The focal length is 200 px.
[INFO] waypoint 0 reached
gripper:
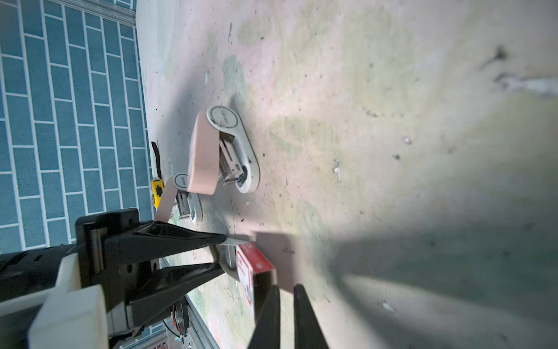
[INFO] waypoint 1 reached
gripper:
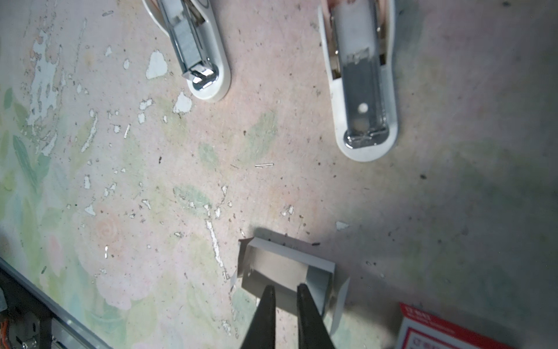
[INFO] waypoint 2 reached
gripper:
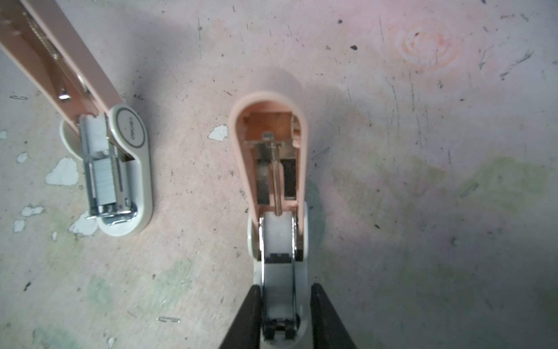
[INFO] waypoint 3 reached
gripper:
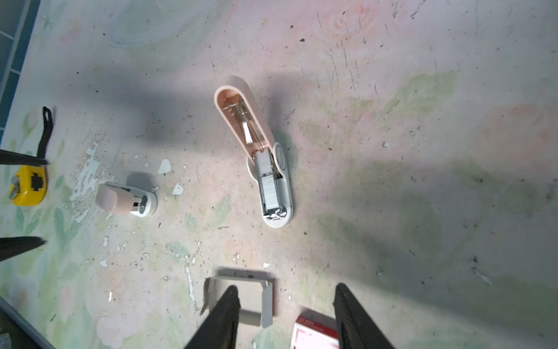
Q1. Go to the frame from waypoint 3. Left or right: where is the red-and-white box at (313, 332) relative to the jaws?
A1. right

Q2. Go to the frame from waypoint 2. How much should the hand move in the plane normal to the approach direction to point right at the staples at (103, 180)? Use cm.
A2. left 9.3, then up 4.2

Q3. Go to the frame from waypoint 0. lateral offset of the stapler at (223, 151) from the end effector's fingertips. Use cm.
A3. left 4.1

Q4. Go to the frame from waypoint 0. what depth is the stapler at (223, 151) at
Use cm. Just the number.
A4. 14.1

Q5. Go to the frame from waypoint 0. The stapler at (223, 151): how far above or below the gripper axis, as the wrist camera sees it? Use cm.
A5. up 4.2

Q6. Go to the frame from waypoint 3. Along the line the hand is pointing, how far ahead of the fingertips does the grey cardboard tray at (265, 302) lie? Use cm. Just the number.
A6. 3.8

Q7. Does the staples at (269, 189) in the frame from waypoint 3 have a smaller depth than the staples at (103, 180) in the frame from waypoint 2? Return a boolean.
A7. False

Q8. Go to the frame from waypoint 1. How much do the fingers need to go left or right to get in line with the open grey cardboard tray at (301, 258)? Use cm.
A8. right 1.2

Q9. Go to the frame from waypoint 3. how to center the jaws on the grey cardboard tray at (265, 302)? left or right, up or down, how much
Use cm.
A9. left 1.3, then down 6.3

